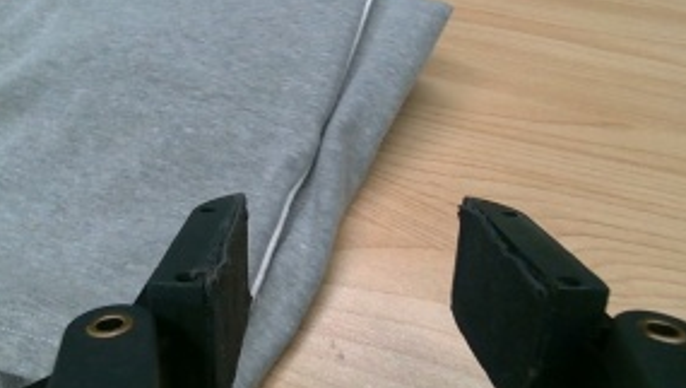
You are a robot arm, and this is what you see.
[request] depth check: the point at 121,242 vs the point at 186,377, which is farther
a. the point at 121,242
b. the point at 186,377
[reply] a. the point at 121,242
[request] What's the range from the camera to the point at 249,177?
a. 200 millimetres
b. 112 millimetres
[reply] a. 200 millimetres
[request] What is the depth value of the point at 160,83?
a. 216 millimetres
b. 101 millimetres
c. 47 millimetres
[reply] a. 216 millimetres
